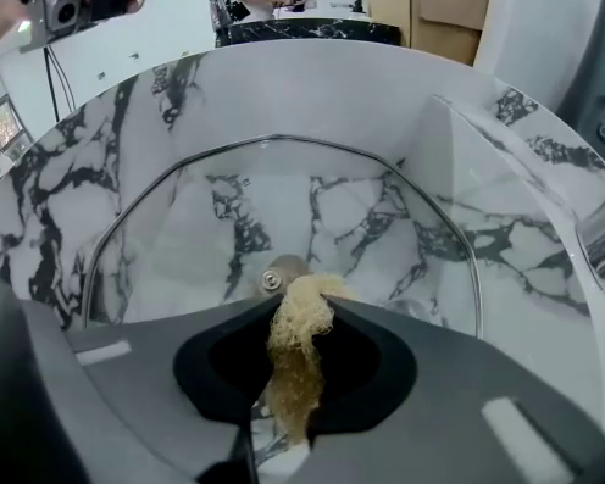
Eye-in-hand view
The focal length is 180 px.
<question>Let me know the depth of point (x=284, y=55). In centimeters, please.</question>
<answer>Around 11.4cm.</answer>
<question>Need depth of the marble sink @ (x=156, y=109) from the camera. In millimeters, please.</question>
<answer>Around 149mm.</answer>
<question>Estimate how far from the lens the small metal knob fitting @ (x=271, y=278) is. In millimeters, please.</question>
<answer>Around 146mm.</answer>
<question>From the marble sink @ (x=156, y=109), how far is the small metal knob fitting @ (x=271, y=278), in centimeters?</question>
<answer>Around 23.6cm.</answer>
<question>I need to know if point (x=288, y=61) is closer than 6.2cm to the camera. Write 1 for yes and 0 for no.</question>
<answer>0</answer>
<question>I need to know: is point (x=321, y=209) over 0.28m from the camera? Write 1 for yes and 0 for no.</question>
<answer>0</answer>
